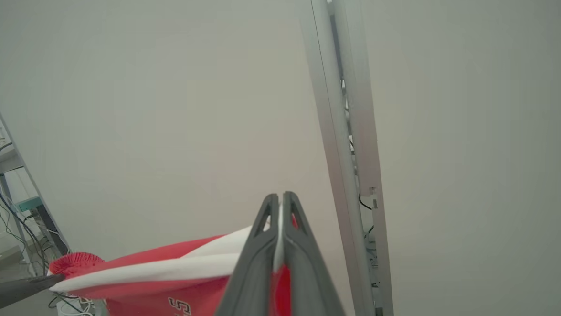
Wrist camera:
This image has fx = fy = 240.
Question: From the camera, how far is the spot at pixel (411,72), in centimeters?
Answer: I'd estimate 28 centimeters.

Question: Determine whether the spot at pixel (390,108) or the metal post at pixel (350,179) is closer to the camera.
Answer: The spot at pixel (390,108) sits closer.

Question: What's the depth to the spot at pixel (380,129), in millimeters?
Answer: Around 310 millimeters.

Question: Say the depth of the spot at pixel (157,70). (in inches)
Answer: 16 inches or so.

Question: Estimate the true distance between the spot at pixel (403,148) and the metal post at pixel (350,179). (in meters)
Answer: Looks like 0.08 meters.

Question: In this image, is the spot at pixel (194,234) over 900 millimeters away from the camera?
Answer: no

